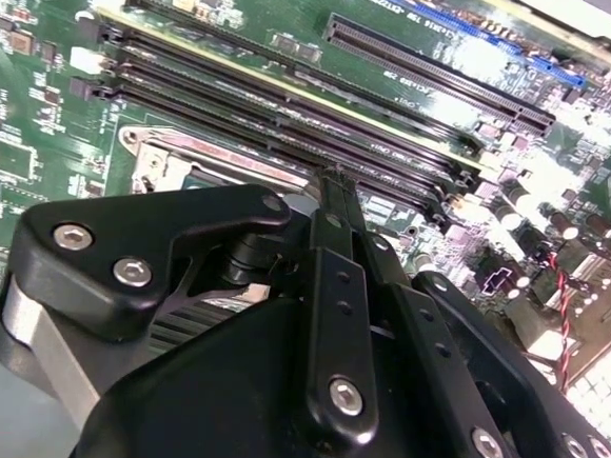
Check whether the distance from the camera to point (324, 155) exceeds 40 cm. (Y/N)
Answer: N
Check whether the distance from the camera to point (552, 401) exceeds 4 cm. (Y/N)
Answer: Y
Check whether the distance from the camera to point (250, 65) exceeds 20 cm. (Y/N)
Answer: N
